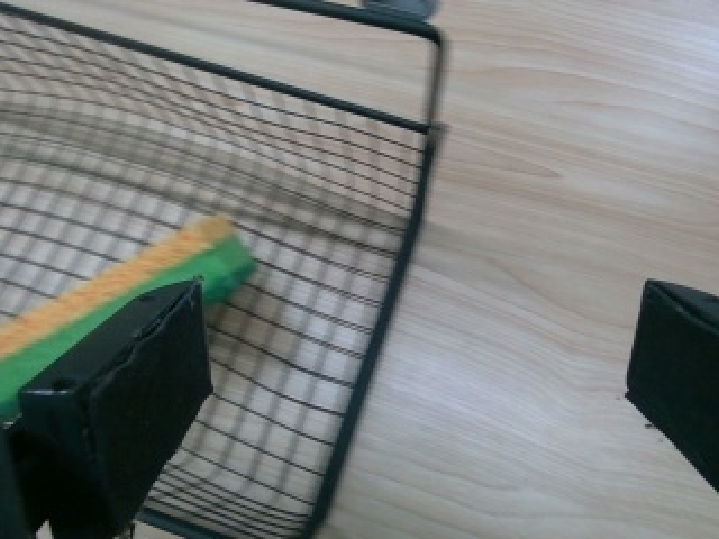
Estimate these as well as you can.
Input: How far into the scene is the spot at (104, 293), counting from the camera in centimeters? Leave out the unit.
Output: 17.5
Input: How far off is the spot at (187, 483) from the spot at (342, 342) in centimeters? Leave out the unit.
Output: 8.6
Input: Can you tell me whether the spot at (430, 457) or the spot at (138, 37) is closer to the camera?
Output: spot at (430, 457)
